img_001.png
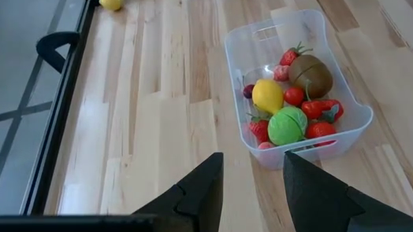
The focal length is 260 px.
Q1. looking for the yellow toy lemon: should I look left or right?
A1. left

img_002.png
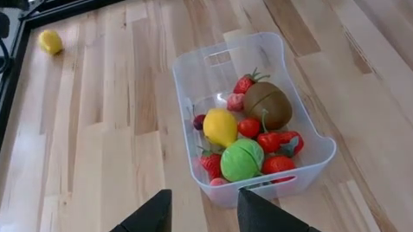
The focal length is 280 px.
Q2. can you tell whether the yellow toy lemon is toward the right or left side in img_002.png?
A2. left

